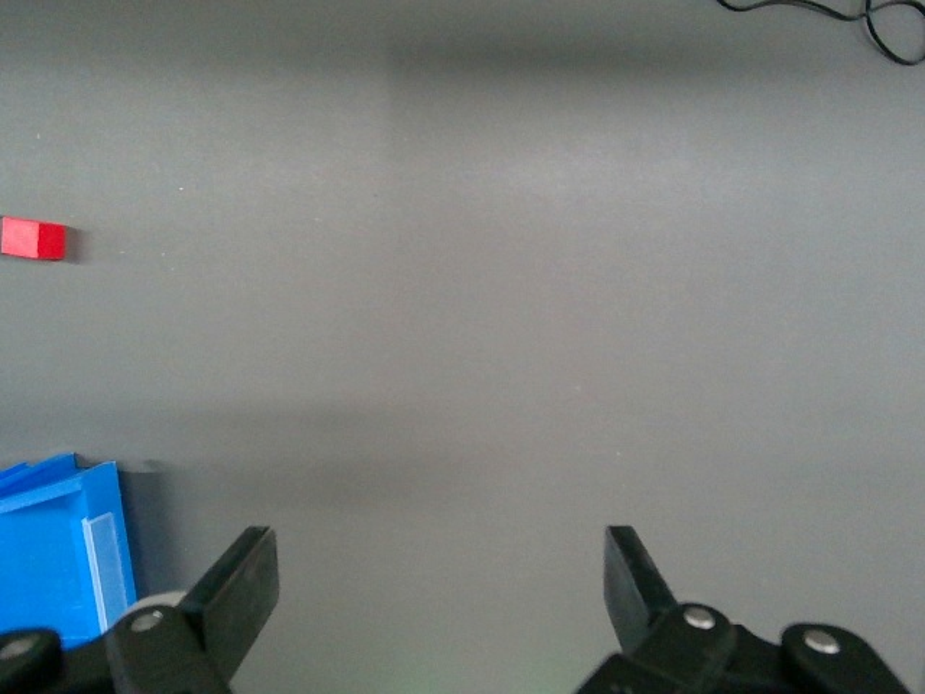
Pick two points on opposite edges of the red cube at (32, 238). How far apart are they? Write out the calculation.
Actual size: about 3.7 cm
Edge pixels: (30, 257), (35, 220)
Size in the image = sqrt((35 - 30)^2 + (257 - 220)^2) = 37 px
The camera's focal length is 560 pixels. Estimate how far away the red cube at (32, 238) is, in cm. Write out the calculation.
Depth = focal length * actual size / size in the image = 560 * 3.7 / 37 = 56.0 cm
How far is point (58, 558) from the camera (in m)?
0.616
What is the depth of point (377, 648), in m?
0.651
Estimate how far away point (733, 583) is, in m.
0.631
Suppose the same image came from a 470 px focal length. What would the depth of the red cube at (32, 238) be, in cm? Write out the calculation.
Depth = focal length * actual size / size in the image = 470 * 3.7 / 37 = 47.0 cm
